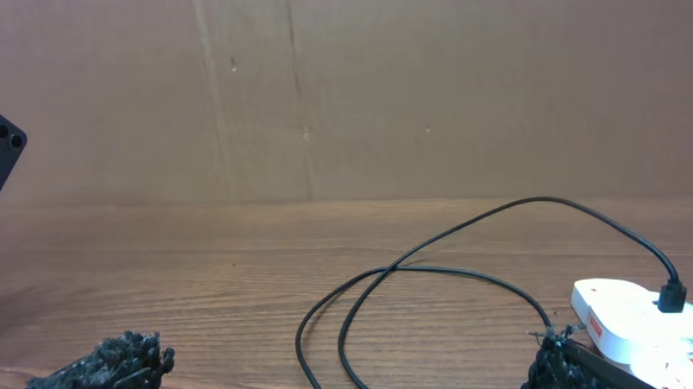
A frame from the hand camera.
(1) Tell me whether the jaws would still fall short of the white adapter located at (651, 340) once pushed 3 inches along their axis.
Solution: Yes
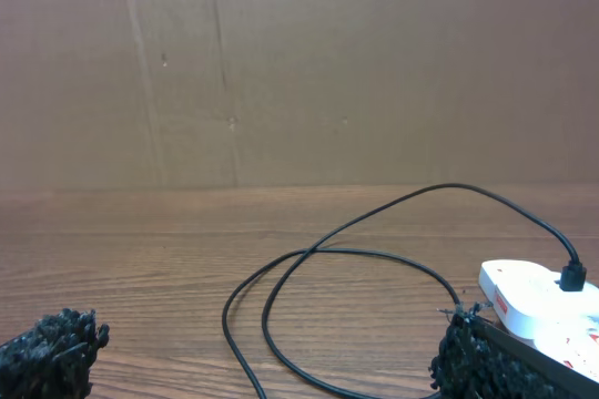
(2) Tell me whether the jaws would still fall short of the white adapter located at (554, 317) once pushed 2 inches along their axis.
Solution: Yes
